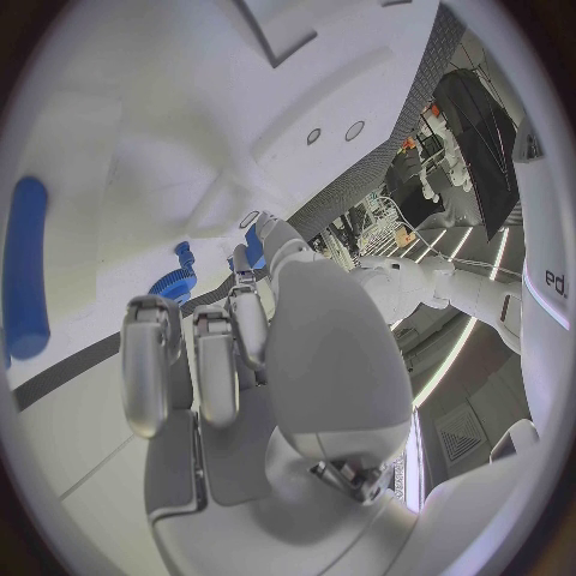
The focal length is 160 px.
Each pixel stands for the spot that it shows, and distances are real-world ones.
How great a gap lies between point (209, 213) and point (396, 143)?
340 mm

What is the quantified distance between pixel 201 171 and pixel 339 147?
12.8cm

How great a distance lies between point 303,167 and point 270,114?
7.3 cm

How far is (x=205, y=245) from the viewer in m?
0.158

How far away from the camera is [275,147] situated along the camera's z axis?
95 mm

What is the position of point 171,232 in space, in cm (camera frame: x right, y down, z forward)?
(-8.3, -3.3, 10.2)

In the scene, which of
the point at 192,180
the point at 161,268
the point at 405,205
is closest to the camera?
the point at 192,180

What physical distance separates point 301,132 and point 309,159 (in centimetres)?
3.6

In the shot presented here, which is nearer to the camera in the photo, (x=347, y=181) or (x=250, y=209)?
(x=250, y=209)

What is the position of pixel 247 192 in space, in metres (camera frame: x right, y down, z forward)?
(-0.028, -0.063, 0.124)

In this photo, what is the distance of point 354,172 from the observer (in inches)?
9.69

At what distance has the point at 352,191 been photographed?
0.343m

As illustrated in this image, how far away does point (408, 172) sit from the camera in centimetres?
121.7

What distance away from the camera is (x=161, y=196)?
0.234ft

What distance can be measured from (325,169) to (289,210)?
0.069 m

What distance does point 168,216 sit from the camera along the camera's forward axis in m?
0.088

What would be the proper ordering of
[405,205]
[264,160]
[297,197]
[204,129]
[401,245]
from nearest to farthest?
[204,129]
[264,160]
[297,197]
[405,205]
[401,245]

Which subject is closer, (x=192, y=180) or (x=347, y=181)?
(x=192, y=180)

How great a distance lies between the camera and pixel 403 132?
0.183m

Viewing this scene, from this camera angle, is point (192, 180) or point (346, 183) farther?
point (346, 183)

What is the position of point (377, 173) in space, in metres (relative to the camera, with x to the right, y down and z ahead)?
(0.243, -0.234, 0.332)

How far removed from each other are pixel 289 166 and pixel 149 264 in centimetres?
13.8

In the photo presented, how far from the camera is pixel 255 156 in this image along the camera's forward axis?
3.67 inches
